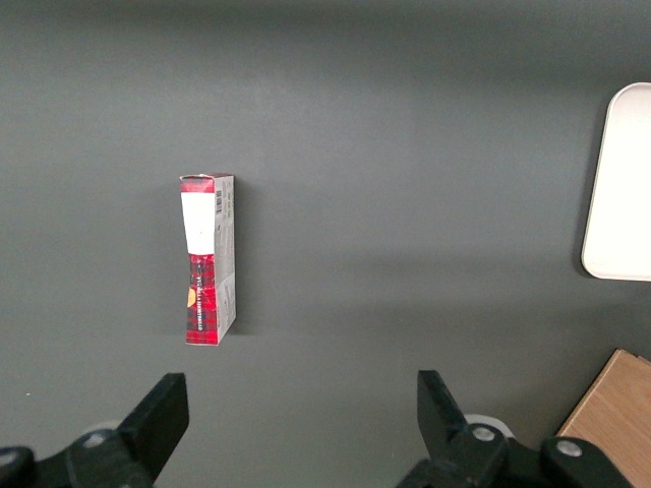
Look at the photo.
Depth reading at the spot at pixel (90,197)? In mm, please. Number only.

521

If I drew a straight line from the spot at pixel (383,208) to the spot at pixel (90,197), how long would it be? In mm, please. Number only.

392

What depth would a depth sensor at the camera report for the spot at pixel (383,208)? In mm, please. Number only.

530

